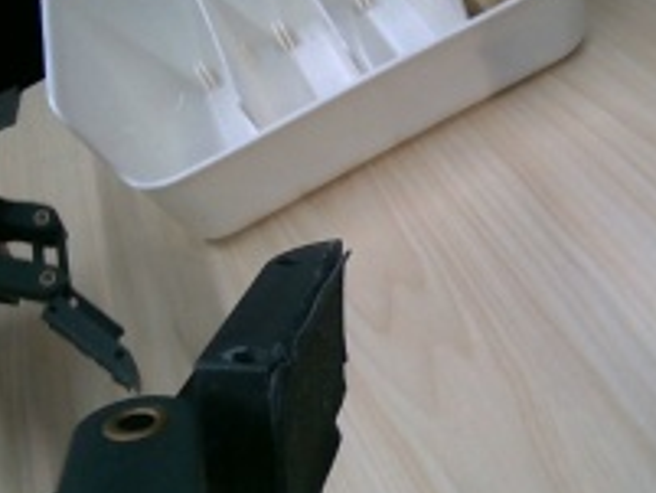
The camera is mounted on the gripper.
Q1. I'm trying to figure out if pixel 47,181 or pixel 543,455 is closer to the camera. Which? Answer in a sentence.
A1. For pixel 47,181 versus pixel 543,455, closer to the camera is pixel 543,455.

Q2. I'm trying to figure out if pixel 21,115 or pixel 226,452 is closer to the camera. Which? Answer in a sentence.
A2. For pixel 21,115 versus pixel 226,452, closer to the camera is pixel 226,452.

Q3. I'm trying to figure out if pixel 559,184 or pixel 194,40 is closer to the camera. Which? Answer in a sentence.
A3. For pixel 559,184 versus pixel 194,40, closer to the camera is pixel 559,184.

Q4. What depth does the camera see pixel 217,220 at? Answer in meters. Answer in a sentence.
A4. Judging by eye, pixel 217,220 is 0.329 m from the camera.

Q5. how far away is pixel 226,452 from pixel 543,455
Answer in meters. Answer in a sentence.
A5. From pixel 543,455 to pixel 226,452 it is 0.174 m.

